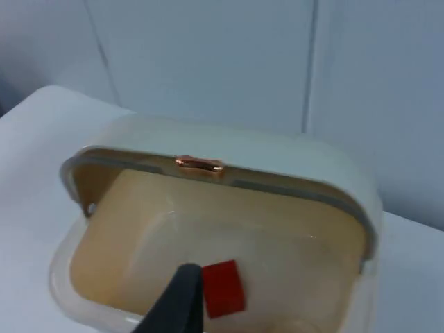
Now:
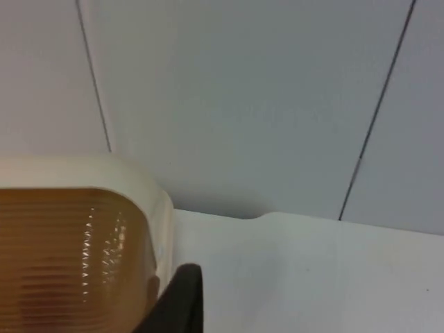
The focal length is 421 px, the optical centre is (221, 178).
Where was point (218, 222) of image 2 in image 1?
[418, 232]
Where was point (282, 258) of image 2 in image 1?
out of view
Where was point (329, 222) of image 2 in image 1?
out of view
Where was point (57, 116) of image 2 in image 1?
[259, 87]
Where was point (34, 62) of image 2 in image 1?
[250, 27]
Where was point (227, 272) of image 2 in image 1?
[425, 297]
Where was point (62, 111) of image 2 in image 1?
[265, 82]
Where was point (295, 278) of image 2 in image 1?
out of view
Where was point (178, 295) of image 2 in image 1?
on the gripper
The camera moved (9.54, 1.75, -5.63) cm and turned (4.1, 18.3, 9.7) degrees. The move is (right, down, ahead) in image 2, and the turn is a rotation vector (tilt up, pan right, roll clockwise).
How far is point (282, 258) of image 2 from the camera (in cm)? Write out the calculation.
Same point in image 1: out of view, so can't triangulate
Estimated depth: about 67.9 cm
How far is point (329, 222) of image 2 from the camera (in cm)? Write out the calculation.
Same point in image 1: out of view, so can't triangulate
Estimated depth: about 73.9 cm
